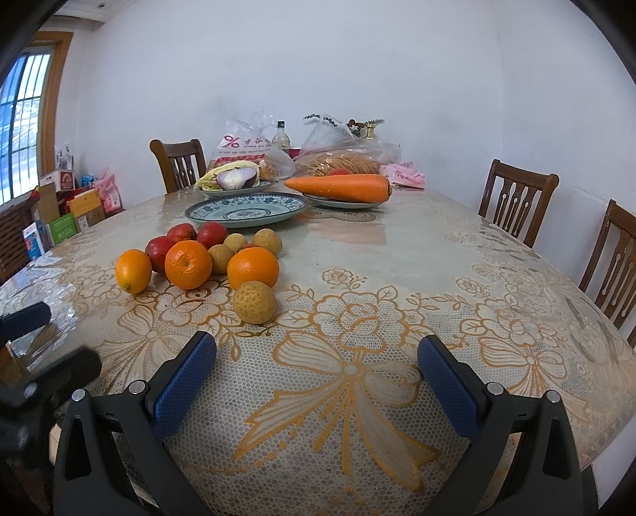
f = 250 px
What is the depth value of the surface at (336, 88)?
104.5 cm.
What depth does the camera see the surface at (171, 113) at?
110.6 cm.
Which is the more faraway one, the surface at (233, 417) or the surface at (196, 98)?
The surface at (196, 98).
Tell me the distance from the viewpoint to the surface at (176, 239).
19.2 cm.
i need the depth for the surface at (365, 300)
16.2 cm.
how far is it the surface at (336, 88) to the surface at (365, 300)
131.1 cm.
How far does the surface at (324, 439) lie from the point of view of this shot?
7.6 cm.
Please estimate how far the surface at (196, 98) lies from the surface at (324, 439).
163.8 cm.
